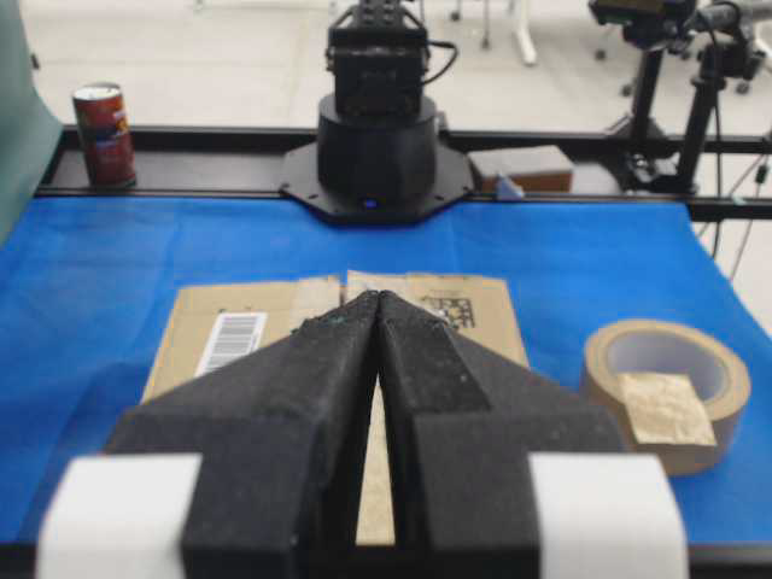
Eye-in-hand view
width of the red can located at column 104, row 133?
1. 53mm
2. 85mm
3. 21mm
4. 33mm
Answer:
1. 53mm
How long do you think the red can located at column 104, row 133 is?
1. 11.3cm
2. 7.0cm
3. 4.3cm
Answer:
1. 11.3cm
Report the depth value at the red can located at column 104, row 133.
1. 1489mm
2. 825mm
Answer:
2. 825mm
